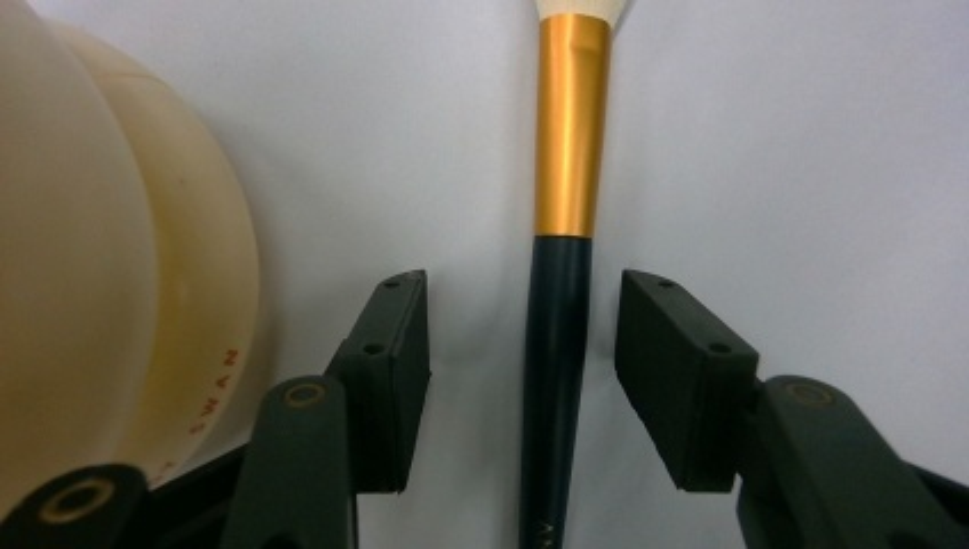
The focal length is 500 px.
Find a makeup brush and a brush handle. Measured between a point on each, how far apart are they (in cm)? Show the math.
Makeup brush: pixel (561, 99), depth: about 10.2 cm
Brush handle: pixel (563, 252), depth: about 10.4 cm
Offset in the image plane: about 3.2 cm
Depth offset = 10.4 - 10.2 = 0.2 cm
Straight-line distance = sqrt(offset in the image plane^2 + depth offset^2) = sqrt(3.2^2 + 0.2^2) = 3.2 cm
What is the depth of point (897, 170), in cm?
11.0
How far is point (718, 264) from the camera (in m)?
0.112
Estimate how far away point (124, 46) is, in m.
0.115
